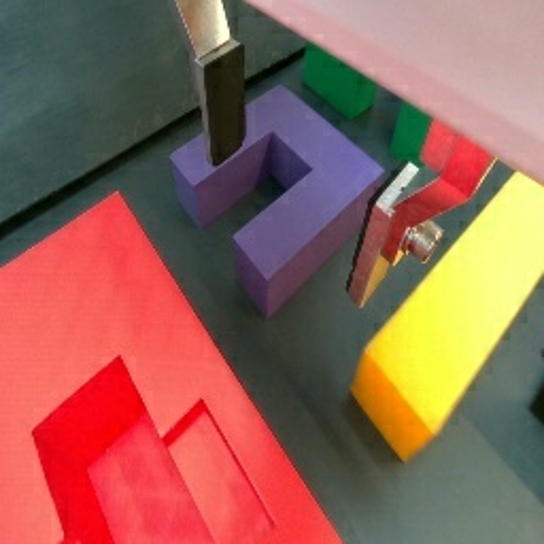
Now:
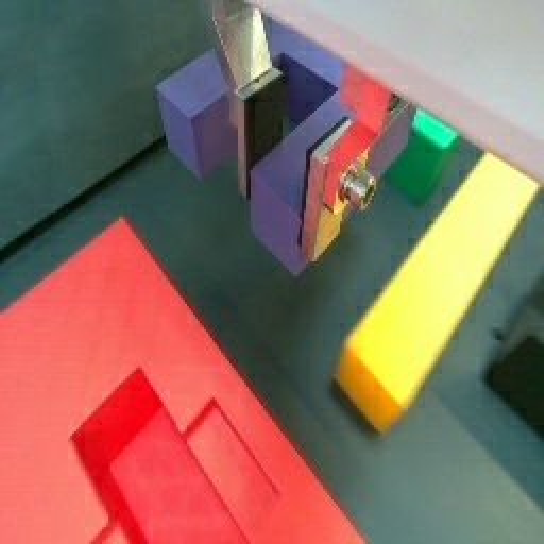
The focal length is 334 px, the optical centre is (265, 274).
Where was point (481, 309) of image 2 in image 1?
[527, 327]
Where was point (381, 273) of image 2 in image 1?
[408, 277]
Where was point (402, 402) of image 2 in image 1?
[433, 428]
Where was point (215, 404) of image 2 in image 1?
[204, 408]
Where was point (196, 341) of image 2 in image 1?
[187, 331]
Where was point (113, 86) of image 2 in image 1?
[125, 63]
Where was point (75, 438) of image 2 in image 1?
[38, 432]
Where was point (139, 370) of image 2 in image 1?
[119, 359]
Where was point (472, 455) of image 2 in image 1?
[519, 502]
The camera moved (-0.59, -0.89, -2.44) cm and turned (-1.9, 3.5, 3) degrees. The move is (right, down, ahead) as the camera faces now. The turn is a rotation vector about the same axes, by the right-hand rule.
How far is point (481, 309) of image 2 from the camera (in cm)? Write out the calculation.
In image 1: (527, 327)
Lens distortion: small, but non-square pixels can throw off triangulation
Estimated depth ≈ 22.9 cm
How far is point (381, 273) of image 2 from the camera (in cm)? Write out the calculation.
In image 1: (408, 277)
Lens distortion: small
With the camera's turn undone = (408, 277) rotated by (1.9, -3.5, -3) degrees = (384, 259)
Parallax in y = 259 - 273 = -14 px
Pixels from centre = 259 - 274 = -15 px
Depth = (focal length × move down - pixels from centre × move ahead) / parallax = (334 × (-0.89) - (-15) × (-2.44)) / (-14) = (-297.26 - 36.6) / (-14) = -333.86 / (-14) = 23.8 cm
